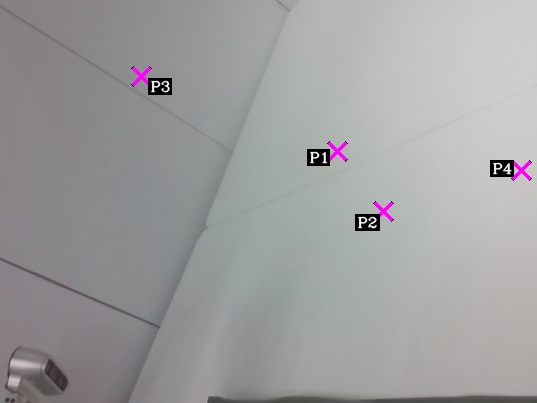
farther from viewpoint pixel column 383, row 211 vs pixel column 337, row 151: pixel column 337, row 151
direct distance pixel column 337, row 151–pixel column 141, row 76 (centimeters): 54
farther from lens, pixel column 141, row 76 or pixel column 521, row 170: pixel column 141, row 76
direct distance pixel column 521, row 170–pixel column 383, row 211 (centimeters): 15
